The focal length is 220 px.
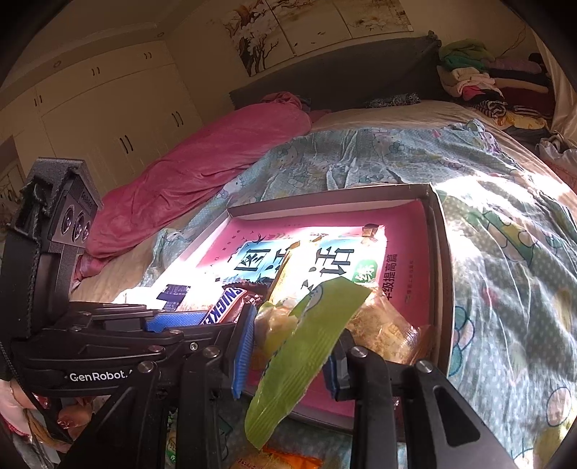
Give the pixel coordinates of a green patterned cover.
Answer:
[505, 271]

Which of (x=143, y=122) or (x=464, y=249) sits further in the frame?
(x=143, y=122)

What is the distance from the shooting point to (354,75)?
4.411 ft

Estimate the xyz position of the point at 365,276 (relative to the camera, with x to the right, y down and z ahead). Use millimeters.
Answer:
(66, 20, 175)

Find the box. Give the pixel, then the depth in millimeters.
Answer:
(438, 253), 145 millimeters

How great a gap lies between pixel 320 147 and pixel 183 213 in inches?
17.49

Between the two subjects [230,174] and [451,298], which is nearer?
[451,298]

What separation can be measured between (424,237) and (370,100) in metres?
1.834

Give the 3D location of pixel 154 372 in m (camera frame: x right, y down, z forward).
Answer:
(-0.048, 0.044, 0.062)

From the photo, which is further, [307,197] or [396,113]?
[396,113]

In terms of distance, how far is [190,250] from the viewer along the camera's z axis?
0.299m

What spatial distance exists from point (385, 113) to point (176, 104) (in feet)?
8.398

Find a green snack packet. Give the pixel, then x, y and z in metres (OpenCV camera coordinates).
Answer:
(307, 354), at (0.008, 0.038, 0.078)

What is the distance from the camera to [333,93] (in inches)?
60.77

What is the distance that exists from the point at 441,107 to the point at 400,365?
1.299m

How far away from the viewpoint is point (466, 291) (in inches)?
4.75

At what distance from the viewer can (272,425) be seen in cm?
6.7

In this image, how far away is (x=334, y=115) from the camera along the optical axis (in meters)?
1.349

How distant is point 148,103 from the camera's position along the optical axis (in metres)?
1.809

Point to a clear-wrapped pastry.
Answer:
(382, 332)

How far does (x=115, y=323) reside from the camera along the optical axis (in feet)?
0.393

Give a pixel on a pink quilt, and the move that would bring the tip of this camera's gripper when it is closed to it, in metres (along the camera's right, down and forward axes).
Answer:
(195, 177), offset (-0.290, -0.277, 0.509)
